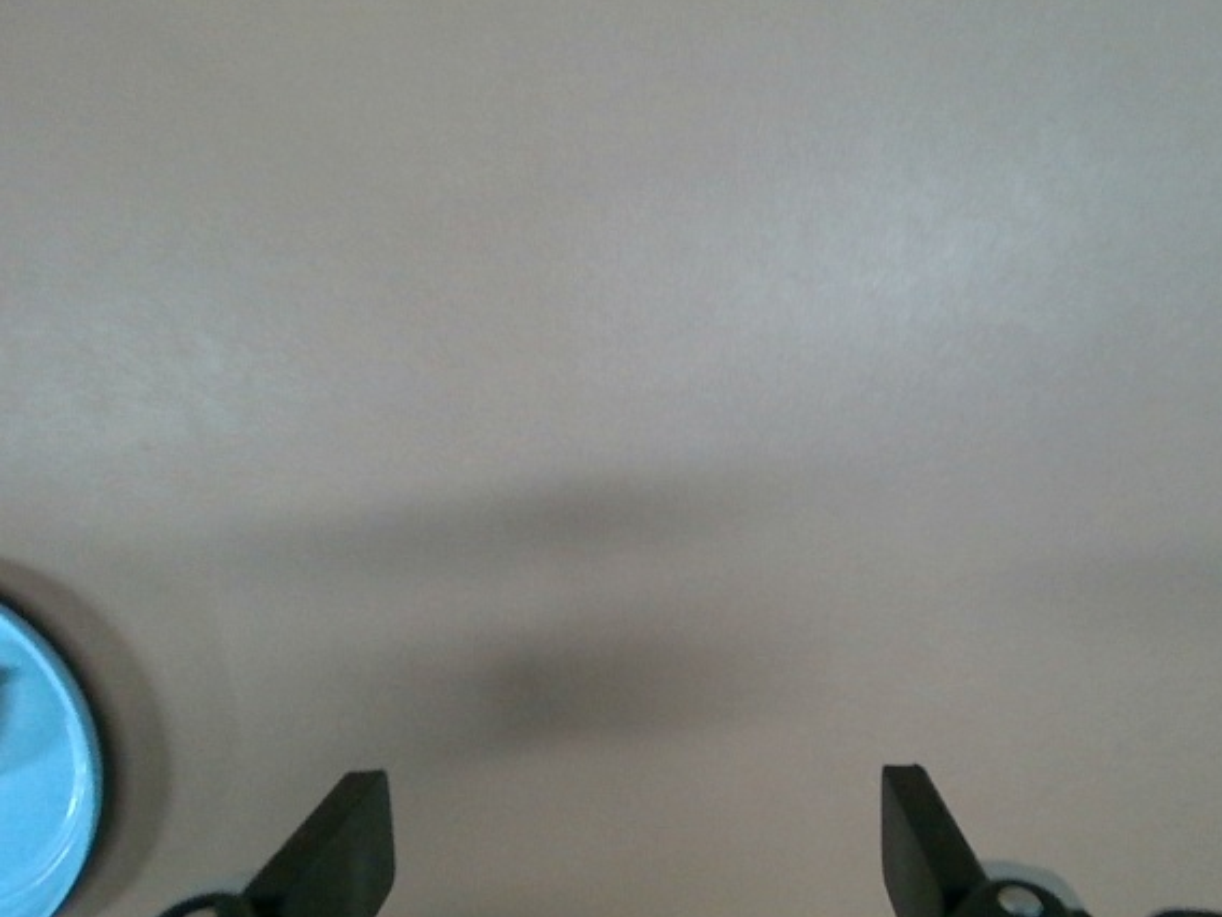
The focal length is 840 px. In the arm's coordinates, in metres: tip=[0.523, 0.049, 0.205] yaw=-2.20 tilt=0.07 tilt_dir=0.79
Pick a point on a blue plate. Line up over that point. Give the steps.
Blue plate: pixel (50, 750)
Spot straight below the gripper: (696, 559)
Gap right in the picture ≈ -0.304 m
Gap up in the picture ≈ -0.089 m
Picture right, in the arm's axes = (cos(yaw), sin(yaw)) = (cos(-2.20), sin(-2.20)) = (-0.589, -0.808)
Picture up, in the arm's axes = (-sin(yaw), cos(yaw)) = (0.808, -0.589)
Move = gap right × picture right + gap up × picture up = -0.304 × (-0.589, -0.808) + (-0.089) × (0.808, -0.589) = (0.107, 0.298) m
New position = tip + move = (0.523, 0.049) + (0.107, 0.298) = (0.630, 0.347) m
Length of the move = √(0.107² + 0.298²) = 0.317 m
Lined up to begin with (within 0.02 m)? 0.317 ≥ 0.02, so no
